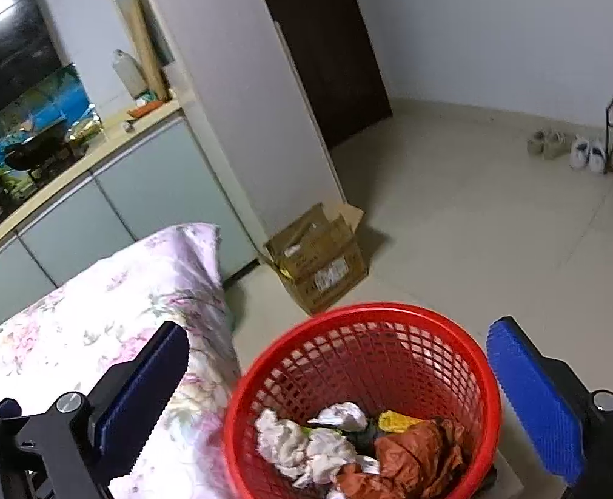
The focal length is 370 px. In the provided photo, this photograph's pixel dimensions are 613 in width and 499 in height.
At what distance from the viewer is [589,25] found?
3.265ft

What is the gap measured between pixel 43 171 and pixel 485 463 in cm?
162.9

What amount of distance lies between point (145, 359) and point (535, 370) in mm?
99

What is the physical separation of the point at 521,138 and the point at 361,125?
3.510ft

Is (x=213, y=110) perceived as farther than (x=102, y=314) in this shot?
Yes

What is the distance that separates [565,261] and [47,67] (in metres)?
2.146

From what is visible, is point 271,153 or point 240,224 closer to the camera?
point 271,153

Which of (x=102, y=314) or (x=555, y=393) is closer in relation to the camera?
(x=555, y=393)

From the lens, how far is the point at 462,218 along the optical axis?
1341 mm

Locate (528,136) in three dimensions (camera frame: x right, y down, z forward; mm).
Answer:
(1107, -552, 1569)

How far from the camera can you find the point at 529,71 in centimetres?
141.9

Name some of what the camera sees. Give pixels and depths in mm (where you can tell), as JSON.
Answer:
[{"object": "white net", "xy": [290, 442]}, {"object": "orange bag", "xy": [415, 461], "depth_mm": 217}, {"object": "floral bed", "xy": [111, 309], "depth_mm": 444}]

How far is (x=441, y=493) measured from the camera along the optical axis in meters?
0.213

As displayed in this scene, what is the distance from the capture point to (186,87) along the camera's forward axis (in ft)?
3.247

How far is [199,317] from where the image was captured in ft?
1.323

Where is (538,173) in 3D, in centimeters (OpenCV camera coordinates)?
(98.5, -31.3, 134.8)

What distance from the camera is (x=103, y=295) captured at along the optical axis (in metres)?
0.482

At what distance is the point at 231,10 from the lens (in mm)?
896
